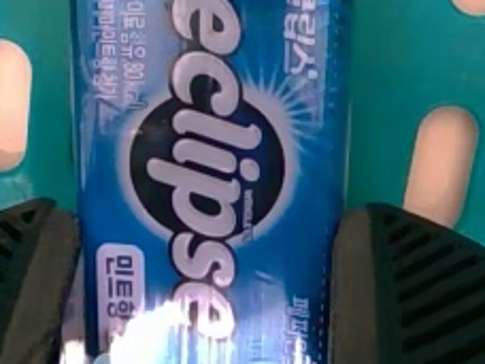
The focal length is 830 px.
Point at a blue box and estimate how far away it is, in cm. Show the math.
Pixel: (211, 7)
Edges: (77, 158), (343, 167)
Size in pixels = sqrt((343 - 77)**2 + (167 - 158)**2) = 266 px
True size ~ 3.7 cm
Depth = focal length * true size / size in pixels = 830 * 3.7 / 266 = 11.5 cm
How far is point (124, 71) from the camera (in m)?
0.113
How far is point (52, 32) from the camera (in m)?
0.135
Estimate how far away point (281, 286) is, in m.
0.119
